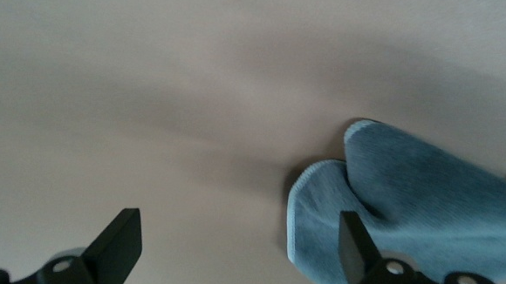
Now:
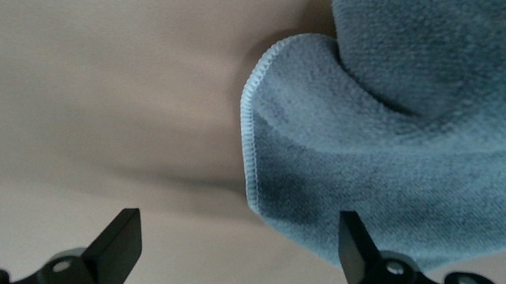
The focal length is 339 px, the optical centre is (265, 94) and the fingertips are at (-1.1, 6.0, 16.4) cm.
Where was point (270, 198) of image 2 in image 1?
[301, 253]
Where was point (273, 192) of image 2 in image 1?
[304, 249]
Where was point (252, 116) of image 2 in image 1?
[294, 203]
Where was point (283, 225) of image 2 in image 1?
[308, 270]
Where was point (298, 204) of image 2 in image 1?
[318, 257]
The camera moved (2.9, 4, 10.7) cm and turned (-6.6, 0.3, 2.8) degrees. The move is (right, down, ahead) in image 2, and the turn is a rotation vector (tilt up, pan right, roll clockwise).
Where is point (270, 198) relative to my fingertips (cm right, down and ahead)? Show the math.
In image 1: (301, 253)
Lens distortion: small
Without the rotation = (301, 253) rotated by (6.6, -0.3, -2.8) degrees = (304, 206)
Disparity in x = 304 − 270 = 34 px
Pixels from centre = 304 − 265 = 39 px
Depth = (focal length × move right − pixels from centre × move ahead) / disparity = (339 × 2.9 − 39 × 10.7) / 34 = (983.1 − 417.3) / 34 = 565.8 / 34 = 16.6 cm
Right of the camera = (x − centre x) × depth / focal length = (270 − 265) × 16.6 / 339 = 0.2 cm
Down from the camera = (y − centre y) × depth / focal length = (198 − 94) × 16.6 / 339 = 5.1 cm
From the fingertips = (right, down, depth) − fingertips = (0.2, 5.1, 16.6) − (-1.1, 6.0, 16.4) = (1.3, -0.9, 0.2) cm
Between the fingers? yes
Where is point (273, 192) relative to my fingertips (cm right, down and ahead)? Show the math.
In image 1: (304, 249)
Lens distortion: small
Without the rotation = (304, 249) rotated by (6.6, -0.3, -2.8) degrees = (307, 202)
Disparity in x = 307 − 273 = 34 px
Pixels from centre = 307 − 265 = 42 px
Depth = (focal length × move right − pixels from centre × move ahead) / disparity = (339 × 2.9 − 42 × 10.7) / 34 = (983.1 − 449.4) / 34 = 533.7 / 34 = 15.7 cm
Right of the camera = (x − centre x) × depth / focal length = (273 − 265) × 15.7 / 339 = 0.4 cm
Down from the camera = (y − centre y) × depth / focal length = (192 − 94) × 15.7 / 339 = 4.5 cm
From the fingertips = (right, down, depth) − fingertips = (0.4, 4.5, 15.7) − (-1.1, 6.0, 16.4) = (1.5, -1.5, -0.7) cm
Between the fingers? maybe
